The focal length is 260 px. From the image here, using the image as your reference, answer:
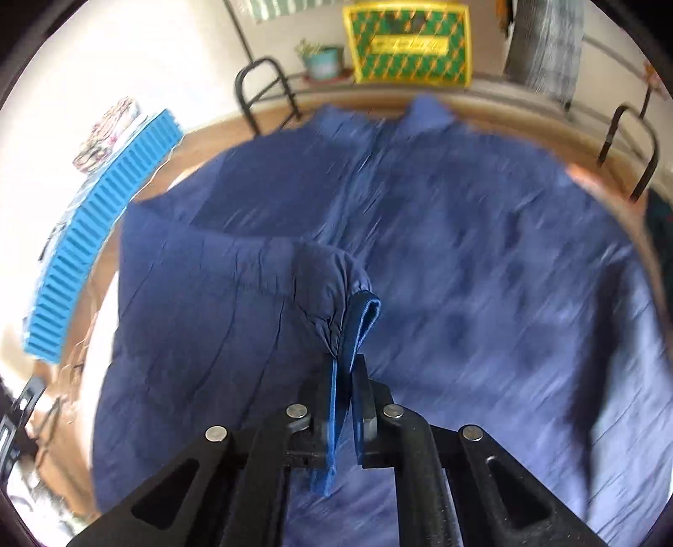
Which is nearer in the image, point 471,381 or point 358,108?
point 471,381

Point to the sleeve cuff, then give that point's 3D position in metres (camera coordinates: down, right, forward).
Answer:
[361,316], at (0.011, 0.010, 0.116)

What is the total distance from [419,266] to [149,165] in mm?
1961

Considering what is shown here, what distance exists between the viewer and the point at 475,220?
7.43 inches

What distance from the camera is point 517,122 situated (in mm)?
749

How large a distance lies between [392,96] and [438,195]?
1.145m

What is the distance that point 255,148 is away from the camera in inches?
12.82

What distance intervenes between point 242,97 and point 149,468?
1.022 meters

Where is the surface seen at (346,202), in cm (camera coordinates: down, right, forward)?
(-8.2, 0.6, 22.5)

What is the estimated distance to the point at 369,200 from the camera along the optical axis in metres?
0.222

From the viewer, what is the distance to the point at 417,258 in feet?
0.600

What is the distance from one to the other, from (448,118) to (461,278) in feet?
0.783

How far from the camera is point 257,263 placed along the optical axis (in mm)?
210

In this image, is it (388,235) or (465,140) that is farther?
(465,140)

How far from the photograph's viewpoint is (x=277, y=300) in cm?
19.1

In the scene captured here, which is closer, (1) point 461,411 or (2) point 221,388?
(1) point 461,411

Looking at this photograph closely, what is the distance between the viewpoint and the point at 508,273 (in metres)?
0.161

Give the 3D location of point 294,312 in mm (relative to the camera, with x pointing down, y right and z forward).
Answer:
(14, -31, 181)
